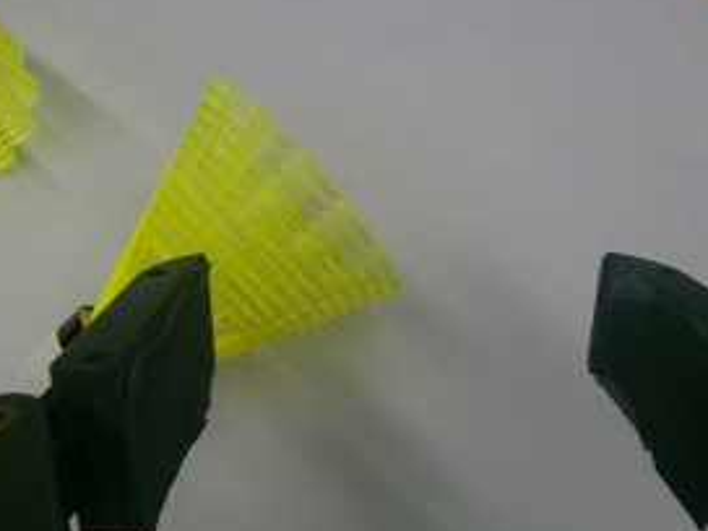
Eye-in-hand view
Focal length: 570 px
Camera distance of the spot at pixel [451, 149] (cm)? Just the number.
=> 18.7
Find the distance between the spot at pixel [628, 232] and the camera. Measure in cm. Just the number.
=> 18.2
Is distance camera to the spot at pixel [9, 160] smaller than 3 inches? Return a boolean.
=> false
